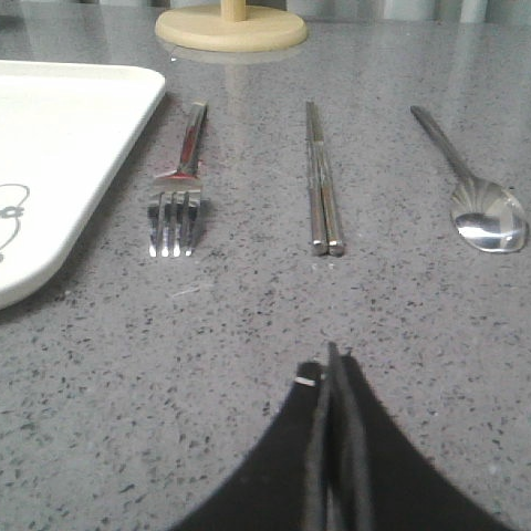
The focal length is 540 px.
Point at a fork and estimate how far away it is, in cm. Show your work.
Location: (175, 196)
Edges: (155, 178), (201, 180)
Span in the image = sqrt((201 - 155)**2 + (180 - 178)**2) = 46 px
True span ~ 2.2 cm
Depth = focal length * true span / span in the image = 540 * 2.2 / 46 = 25.8 cm
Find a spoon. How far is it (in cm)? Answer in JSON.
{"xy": [487, 215], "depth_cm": 27.3}
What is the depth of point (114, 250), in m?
0.235
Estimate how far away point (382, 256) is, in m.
0.242
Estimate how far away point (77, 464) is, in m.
0.153
